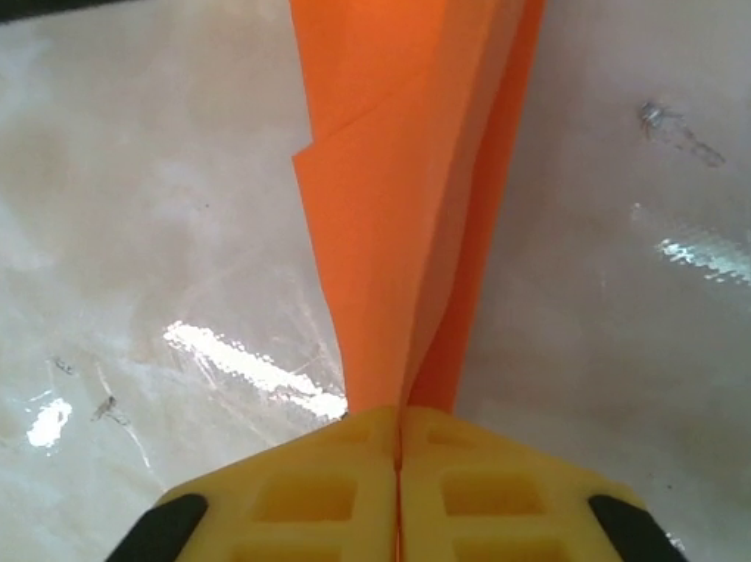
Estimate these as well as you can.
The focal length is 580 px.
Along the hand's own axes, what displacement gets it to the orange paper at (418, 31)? 0.3 centimetres right, 5.8 centimetres up, 3.4 centimetres forward.
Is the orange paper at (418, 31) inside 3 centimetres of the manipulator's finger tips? No.
